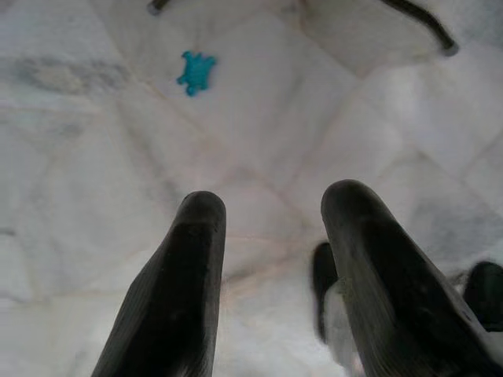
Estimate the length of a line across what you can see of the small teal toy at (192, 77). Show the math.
True size: about 9.7 cm
Opposite edges: (188, 94), (200, 53)
Size in pixels = sqrt((200 - 188)^2 + (94 - 53)^2) = 43 px
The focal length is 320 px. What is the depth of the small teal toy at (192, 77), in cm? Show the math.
Distance = focal length * true size / size in pixels = 320 * 9.7 / 43 = 72.2 cm
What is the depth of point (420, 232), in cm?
64.8
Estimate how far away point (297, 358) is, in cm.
64.0
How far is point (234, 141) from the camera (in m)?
0.69
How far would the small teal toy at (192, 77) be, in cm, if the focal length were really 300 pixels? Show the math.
Distance = focal length * true size / size in pixels = 300 * 9.7 / 43 = 67.7 cm
